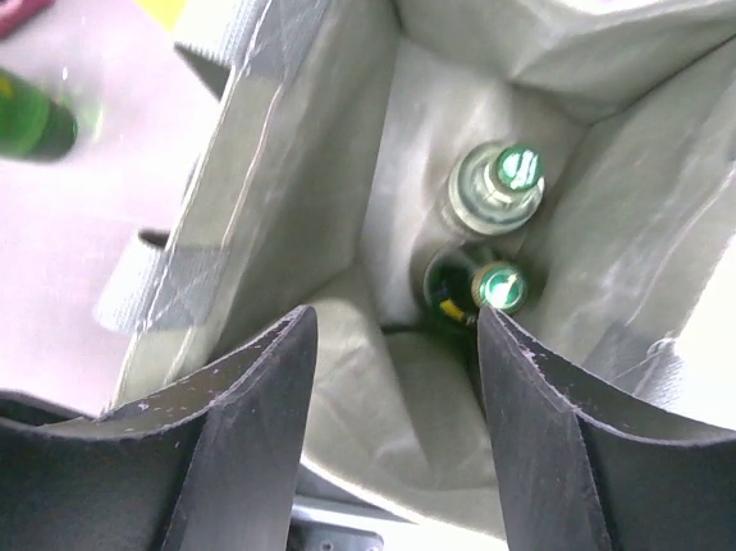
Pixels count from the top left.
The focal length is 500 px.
Exercise: find the lateral displacement from the fingertips to the green-capped bottle located at <496, 186>. Roughly is fine. It's 6 centimeters to the right.
Exercise: find the lateral displacement from the fingertips to the green bottle located at <39, 128>. Roughly is fine. It's 29 centimeters to the left.
Along the tool's pointing axis, how far past the tip is the green-capped bottle located at <496, 186>? Roughly is fine. That'd be 15 centimeters.
